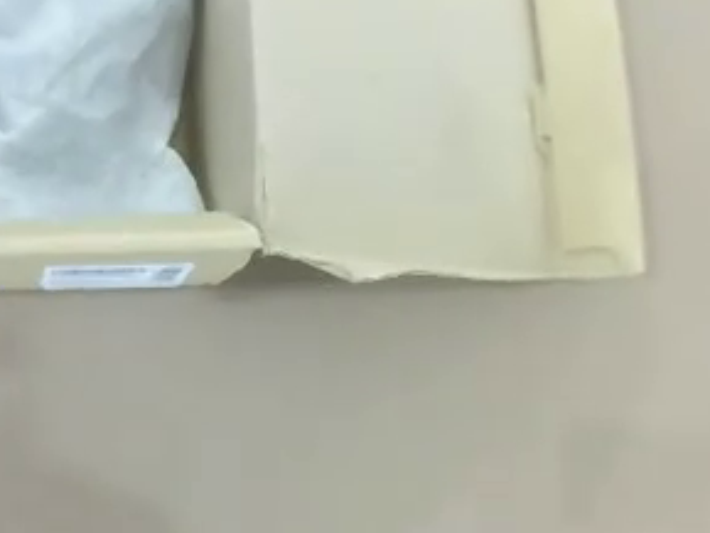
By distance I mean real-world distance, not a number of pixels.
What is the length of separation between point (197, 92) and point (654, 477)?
0.30 metres

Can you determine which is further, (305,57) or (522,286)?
(522,286)

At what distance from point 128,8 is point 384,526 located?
25.1 centimetres

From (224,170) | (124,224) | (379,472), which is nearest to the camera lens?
(124,224)

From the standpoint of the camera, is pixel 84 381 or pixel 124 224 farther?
pixel 84 381

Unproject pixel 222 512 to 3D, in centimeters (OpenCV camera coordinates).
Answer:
(-5.7, 10.6, 37.2)

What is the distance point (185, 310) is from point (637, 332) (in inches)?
9.32

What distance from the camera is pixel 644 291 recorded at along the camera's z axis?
18.10 inches

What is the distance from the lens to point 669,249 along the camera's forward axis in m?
0.47

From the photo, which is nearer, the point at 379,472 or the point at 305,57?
the point at 305,57

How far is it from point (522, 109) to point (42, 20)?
0.806 feet

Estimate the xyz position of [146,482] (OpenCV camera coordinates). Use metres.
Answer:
(-0.088, 0.091, 0.362)

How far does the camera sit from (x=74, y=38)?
0.30 metres

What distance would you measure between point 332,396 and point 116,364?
0.10 meters

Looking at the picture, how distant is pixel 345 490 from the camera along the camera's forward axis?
392mm

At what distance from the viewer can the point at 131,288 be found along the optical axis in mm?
369

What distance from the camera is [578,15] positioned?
439 millimetres

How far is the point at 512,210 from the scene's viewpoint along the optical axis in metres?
0.43

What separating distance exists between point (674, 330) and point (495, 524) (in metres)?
0.15

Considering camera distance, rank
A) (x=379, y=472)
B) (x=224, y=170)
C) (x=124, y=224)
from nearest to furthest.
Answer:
(x=124, y=224), (x=224, y=170), (x=379, y=472)

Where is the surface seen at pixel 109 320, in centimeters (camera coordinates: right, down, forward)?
(-10.3, 2.2, 36.5)

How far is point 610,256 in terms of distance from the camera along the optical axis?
16.52 inches

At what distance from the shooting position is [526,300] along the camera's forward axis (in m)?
0.43
